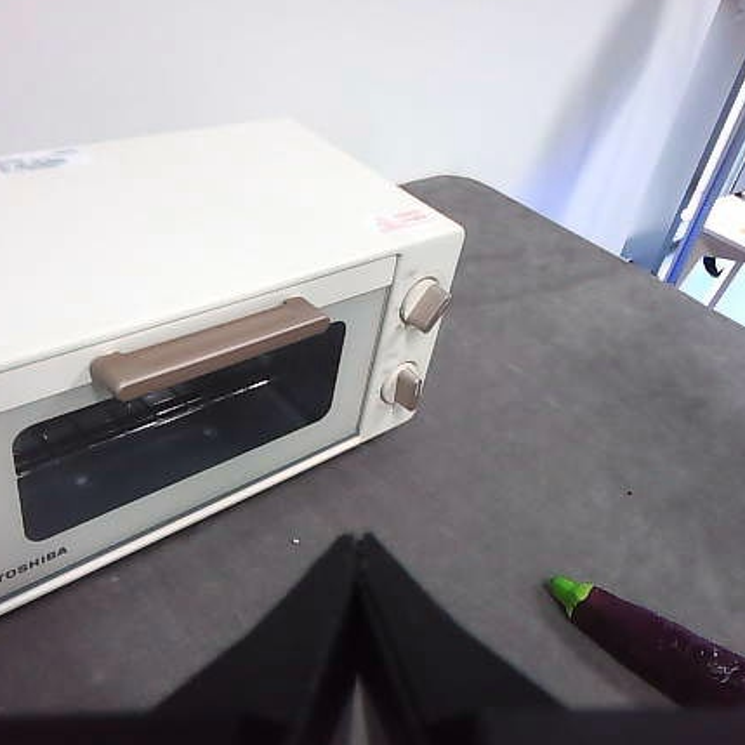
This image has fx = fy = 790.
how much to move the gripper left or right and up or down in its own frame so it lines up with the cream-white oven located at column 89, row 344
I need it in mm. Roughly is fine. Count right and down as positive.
-131, 38

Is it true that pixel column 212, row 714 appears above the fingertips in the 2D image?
no

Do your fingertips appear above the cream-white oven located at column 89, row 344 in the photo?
no

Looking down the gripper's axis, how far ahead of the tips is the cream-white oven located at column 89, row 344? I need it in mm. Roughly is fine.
265

